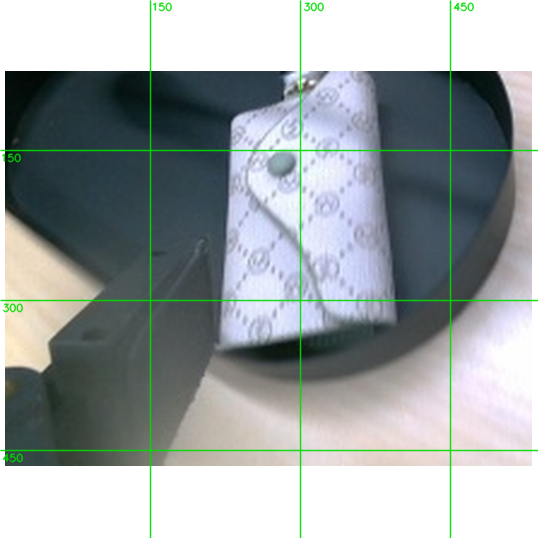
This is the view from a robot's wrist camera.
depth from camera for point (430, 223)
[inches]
about 7.2 inches

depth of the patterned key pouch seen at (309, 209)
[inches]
about 7.1 inches

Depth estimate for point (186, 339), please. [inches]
about 3.6 inches

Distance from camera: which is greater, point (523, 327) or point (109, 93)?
point (109, 93)

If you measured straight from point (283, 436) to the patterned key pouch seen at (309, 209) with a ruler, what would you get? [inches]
about 3.0 inches

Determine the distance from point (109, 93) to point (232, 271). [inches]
about 6.6 inches

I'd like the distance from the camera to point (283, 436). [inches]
about 7.1 inches

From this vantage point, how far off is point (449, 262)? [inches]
about 6.8 inches

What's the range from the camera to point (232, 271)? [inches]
about 7.5 inches

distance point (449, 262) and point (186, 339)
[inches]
about 4.4 inches

